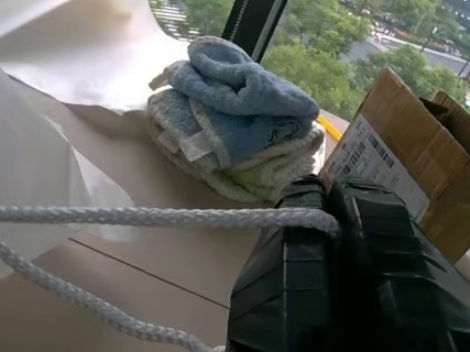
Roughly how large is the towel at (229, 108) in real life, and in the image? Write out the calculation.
Physical size ≈ 9.1 cm
Opposite edges: (181, 155), (267, 71)
Size in the image = √((267 - 181)² + (155 - 71)²) = 120 px
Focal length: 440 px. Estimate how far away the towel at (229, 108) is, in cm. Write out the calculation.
Depth = focal length × physical size / size in the image = 440 × 9.1 / 120 = 33.4 cm
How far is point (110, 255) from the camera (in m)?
0.237
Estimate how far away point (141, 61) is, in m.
0.438
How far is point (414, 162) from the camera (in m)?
0.317
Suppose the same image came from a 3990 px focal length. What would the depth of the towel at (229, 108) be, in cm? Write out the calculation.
Depth = focal length × physical size / size in the image = 3990 × 9.1 / 120 = 302.6 cm
